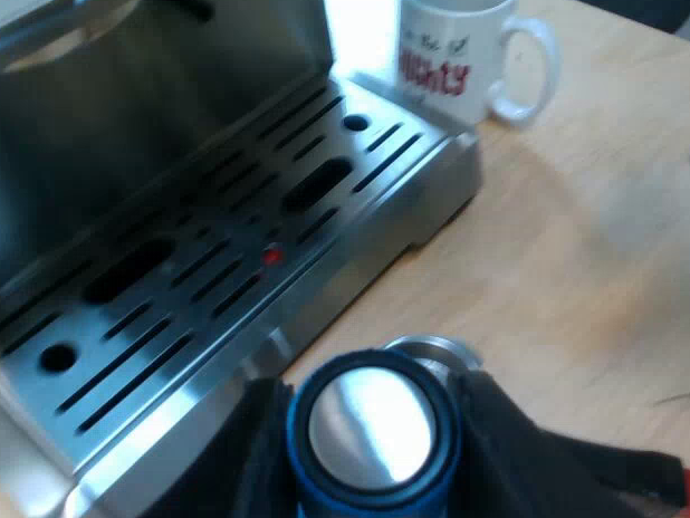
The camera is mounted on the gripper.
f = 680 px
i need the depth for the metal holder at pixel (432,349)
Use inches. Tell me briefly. Approximately 12.7 inches.
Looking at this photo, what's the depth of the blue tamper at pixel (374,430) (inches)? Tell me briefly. Around 3.7 inches.
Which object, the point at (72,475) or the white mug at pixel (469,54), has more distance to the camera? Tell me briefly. I'd go with the white mug at pixel (469,54).
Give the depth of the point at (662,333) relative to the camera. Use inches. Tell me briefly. Its depth is about 15.5 inches.
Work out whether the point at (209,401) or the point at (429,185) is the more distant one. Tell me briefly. I'd go with the point at (429,185).
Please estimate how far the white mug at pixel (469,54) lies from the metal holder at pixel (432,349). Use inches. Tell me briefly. roughly 9.3 inches
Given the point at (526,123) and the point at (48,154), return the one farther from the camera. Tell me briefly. Looks like the point at (526,123).
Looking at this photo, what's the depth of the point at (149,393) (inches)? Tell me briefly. The depth is 12.4 inches.
